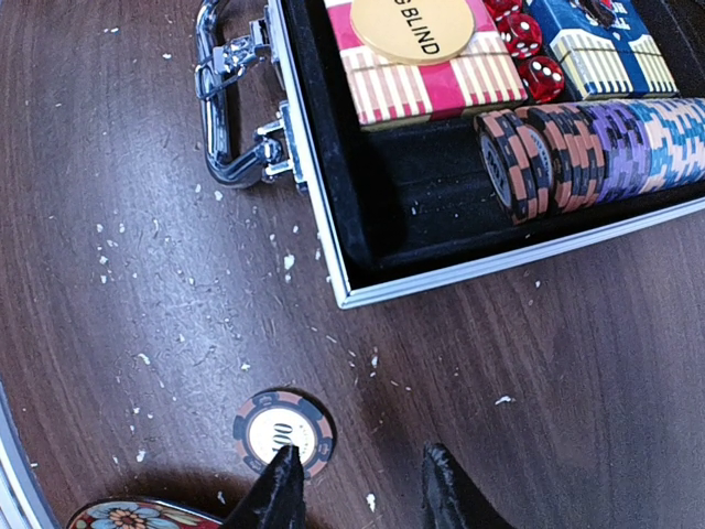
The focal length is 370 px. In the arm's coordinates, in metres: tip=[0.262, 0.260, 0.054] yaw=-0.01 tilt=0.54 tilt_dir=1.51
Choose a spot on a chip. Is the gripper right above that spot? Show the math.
Chip: pixel (275, 419)
Where the gripper would land: (360, 417)
Offset right in the image: about -0.033 m
Offset up in the image: about 0.000 m
Image right, in the arm's axes = (cos(yaw), sin(yaw)) = (cos(-0.01), sin(-0.01)) = (1.000, -0.010)
Image up, in the arm's axes = (-sin(yaw), cos(yaw)) = (0.010, 1.000)
Move = offset right * image right + offset up * image up = -0.033 * (1.000, -0.010) + 0.000 * (0.010, 1.000) = (-0.033, 0.000) m
Goal = tip + move = (0.262, 0.260) + (-0.033, 0.000) = (0.229, 0.260) m
Length of the move = sqrt((-0.033)^2 + 0.000^2) = 0.033 m
Lined up (within 0.02 m)? 0.033 >= 0.02, so no
